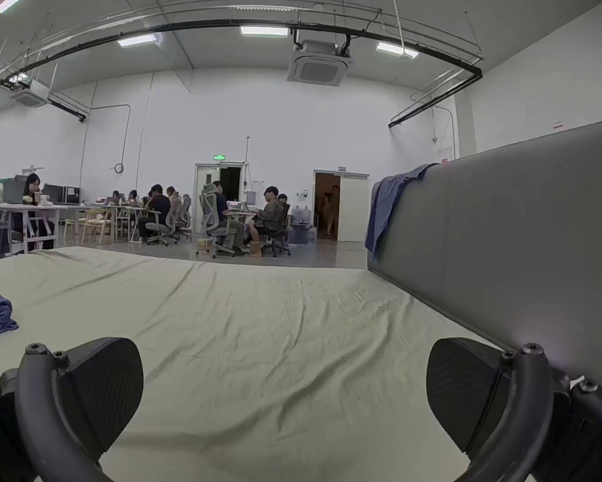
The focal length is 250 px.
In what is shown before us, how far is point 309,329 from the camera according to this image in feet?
2.19

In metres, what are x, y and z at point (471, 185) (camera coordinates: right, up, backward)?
(0.501, 0.148, -0.624)

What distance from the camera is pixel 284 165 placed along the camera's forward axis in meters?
7.12

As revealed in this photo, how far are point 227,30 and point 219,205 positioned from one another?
476.1cm

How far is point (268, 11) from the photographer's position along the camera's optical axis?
12.612 ft

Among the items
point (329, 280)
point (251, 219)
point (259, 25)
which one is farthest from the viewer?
point (251, 219)

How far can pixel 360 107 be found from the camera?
7.15 meters

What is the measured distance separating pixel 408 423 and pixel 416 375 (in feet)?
0.47

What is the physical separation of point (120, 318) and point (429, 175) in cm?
109.4

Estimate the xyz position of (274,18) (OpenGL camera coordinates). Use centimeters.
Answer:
(-48.9, 485.3, -407.2)

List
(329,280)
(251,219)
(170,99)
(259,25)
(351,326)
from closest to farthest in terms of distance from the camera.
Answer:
(351,326), (329,280), (259,25), (251,219), (170,99)

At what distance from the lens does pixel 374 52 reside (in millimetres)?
5455

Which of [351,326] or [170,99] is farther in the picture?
[170,99]

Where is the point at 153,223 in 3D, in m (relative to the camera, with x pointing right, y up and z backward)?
(-2.900, 0.296, -4.419)

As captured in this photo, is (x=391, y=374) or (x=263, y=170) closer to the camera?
(x=391, y=374)

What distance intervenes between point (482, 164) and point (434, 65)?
766.4cm

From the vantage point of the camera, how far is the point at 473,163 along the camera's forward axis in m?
0.61

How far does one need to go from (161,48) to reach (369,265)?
651.8 centimetres

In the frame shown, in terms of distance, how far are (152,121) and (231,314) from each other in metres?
8.19

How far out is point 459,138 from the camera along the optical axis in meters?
6.31

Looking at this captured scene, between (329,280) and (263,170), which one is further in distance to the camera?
(263,170)

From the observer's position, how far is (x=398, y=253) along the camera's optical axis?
1.06 metres

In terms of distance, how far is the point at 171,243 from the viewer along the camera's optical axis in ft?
15.90
